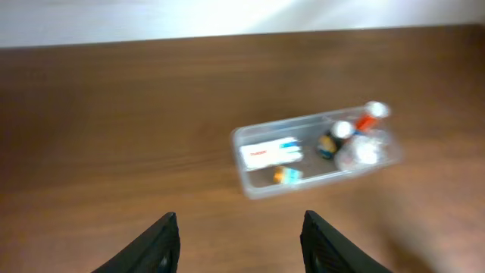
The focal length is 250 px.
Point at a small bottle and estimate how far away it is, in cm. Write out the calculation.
Position in the image: (330, 141)
Opposite edges: (327, 132), (342, 144)
Apparent size = sqrt((342 - 327)**2 + (144 - 132)**2) = 19 px
Actual size ~ 4.1 cm
Depth = focal length * actual size / apparent size = 250 * 4.1 / 19 = 53.9 cm
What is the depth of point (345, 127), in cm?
48.0
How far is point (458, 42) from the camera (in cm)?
81.0
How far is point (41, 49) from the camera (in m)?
0.667
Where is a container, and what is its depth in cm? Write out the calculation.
Position in the image: (305, 128)
Opposite edges: (309, 115), (324, 184)
Apparent size = sqrt((324 - 309)**2 + (184 - 115)**2) = 71 px
Actual size ~ 15.7 cm
Depth = focal length * actual size / apparent size = 250 * 15.7 / 71 = 55.3 cm
